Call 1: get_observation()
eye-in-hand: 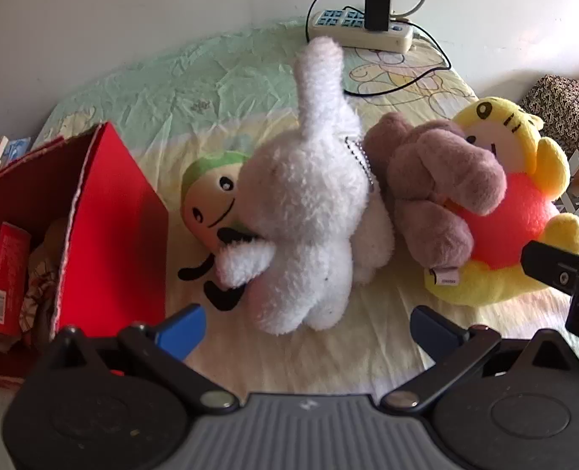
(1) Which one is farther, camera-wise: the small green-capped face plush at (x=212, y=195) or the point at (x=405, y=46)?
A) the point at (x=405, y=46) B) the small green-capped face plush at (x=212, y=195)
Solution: A
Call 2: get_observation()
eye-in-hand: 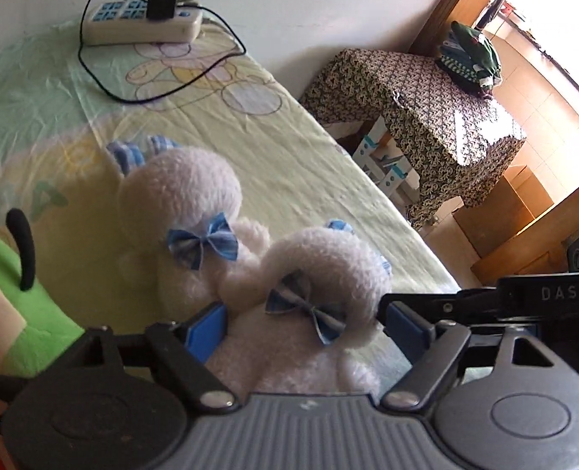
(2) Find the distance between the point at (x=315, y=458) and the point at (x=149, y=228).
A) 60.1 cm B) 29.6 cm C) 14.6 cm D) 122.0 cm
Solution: C
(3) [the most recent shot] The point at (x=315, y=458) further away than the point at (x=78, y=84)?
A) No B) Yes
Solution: A
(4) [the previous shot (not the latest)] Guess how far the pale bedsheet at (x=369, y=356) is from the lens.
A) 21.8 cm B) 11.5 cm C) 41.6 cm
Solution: A
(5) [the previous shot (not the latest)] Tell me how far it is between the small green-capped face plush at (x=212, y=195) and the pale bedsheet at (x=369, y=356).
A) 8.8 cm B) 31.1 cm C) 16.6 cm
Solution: C
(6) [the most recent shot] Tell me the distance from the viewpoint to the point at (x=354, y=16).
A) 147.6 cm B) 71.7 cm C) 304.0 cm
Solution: B
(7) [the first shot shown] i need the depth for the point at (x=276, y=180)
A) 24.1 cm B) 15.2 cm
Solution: B
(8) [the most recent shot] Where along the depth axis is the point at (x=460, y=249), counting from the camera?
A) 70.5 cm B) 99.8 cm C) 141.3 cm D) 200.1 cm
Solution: C
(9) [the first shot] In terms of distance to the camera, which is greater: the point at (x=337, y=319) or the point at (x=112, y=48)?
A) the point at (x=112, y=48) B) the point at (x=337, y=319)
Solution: A
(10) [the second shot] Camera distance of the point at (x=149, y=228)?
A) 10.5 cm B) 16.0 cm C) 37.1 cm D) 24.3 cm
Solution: B
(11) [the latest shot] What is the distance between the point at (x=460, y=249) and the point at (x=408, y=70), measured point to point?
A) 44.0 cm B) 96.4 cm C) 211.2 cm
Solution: B
